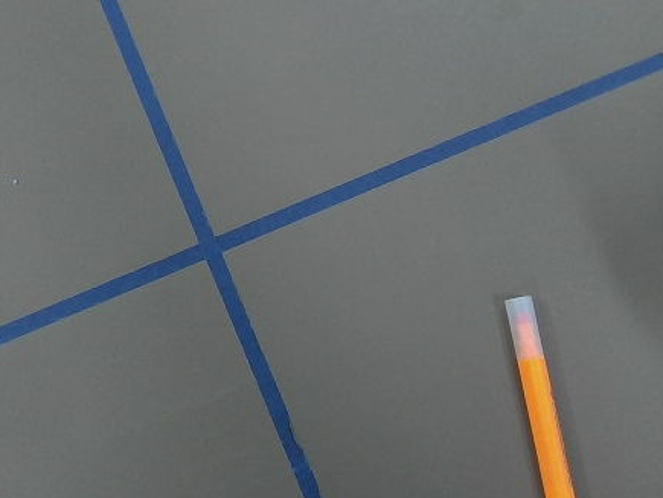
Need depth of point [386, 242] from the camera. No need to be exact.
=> 42 cm
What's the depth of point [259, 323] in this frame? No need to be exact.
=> 41 cm
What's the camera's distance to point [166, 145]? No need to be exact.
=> 43 cm
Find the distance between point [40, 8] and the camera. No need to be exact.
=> 44 cm
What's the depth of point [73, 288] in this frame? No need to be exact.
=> 41 cm
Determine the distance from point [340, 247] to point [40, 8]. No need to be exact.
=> 24 cm
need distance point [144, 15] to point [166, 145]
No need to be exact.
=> 8 cm
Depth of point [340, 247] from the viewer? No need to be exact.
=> 42 cm
